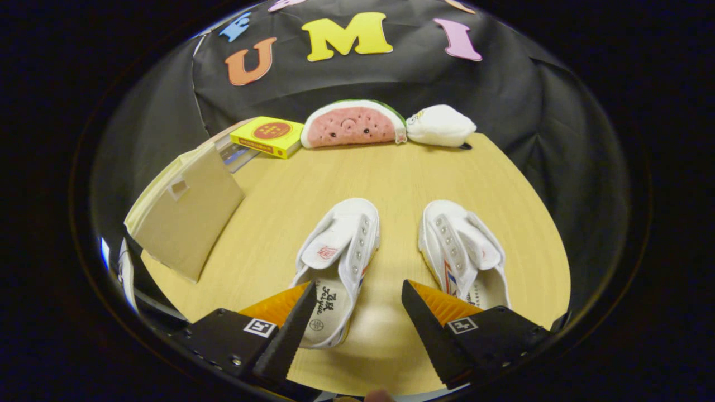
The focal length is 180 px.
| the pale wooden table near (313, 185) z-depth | 14.5 in. |
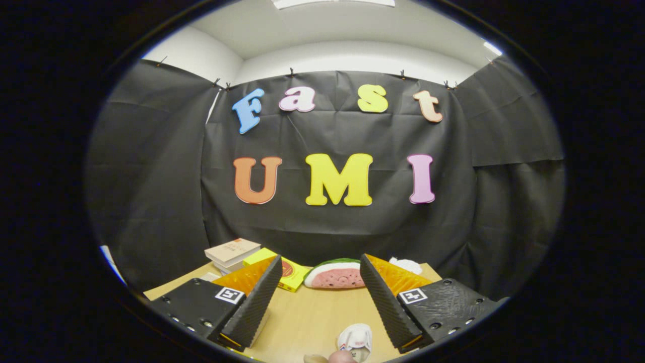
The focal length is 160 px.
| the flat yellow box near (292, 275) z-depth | 21.8 in. |
